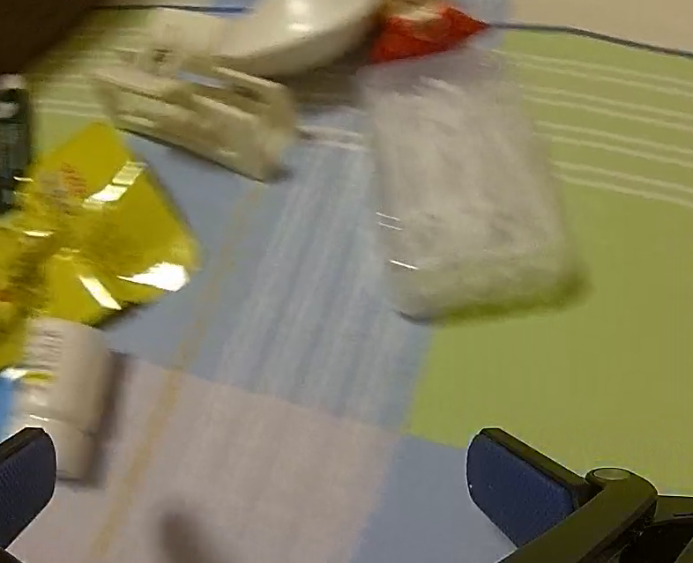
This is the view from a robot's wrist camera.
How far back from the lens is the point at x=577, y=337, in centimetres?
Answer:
Approximately 19.3 cm.
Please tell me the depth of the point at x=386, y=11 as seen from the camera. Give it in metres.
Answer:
I'd say 0.237 m.
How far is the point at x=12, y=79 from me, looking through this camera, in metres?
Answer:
The depth is 0.282 m.
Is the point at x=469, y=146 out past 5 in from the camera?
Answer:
yes
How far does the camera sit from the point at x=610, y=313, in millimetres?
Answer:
The depth is 194 mm.
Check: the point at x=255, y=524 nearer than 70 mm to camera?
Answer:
no
